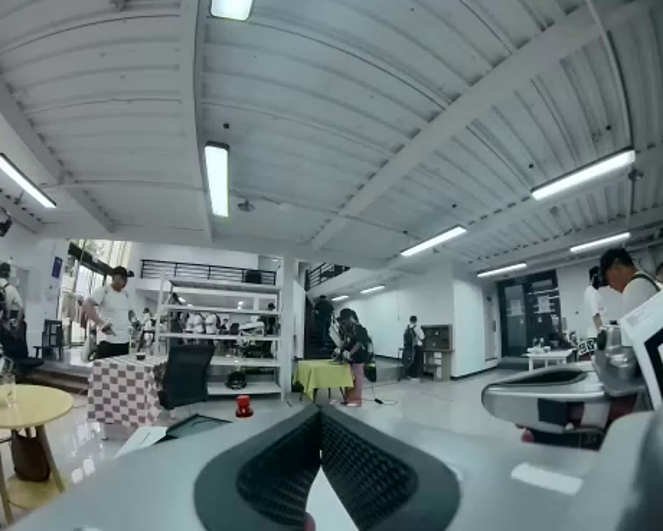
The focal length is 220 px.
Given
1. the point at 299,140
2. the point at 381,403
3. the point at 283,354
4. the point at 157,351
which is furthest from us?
the point at 283,354

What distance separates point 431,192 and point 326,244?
7.349 ft

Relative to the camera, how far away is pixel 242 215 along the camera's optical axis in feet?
10.866

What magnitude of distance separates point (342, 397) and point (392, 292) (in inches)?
145.96

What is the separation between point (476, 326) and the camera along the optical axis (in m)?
5.093

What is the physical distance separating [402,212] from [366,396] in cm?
312.5

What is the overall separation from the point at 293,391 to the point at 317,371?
126.4cm

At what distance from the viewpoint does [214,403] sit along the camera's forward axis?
2577 mm

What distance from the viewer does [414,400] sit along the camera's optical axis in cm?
313.4

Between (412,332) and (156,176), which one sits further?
(412,332)

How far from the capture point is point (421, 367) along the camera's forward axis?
184.84 inches

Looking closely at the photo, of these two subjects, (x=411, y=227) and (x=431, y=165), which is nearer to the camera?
(x=431, y=165)

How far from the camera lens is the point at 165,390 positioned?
4.568ft

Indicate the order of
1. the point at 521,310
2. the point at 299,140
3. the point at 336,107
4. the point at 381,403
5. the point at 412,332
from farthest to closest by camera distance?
the point at 521,310 → the point at 412,332 → the point at 381,403 → the point at 299,140 → the point at 336,107

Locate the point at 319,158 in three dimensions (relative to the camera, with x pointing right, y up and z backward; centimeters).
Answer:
(-12.3, 115.2, -227.8)

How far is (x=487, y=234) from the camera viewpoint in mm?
3729

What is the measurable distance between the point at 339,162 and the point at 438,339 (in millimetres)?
4693

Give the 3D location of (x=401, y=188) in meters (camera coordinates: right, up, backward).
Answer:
(0.889, 1.004, -2.745)

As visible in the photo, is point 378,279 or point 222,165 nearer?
point 222,165

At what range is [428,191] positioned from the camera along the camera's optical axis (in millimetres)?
2756

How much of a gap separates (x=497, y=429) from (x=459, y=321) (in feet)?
10.685

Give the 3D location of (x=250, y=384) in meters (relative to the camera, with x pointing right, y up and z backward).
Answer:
(-1.438, -2.056, -3.309)

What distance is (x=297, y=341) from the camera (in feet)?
19.233
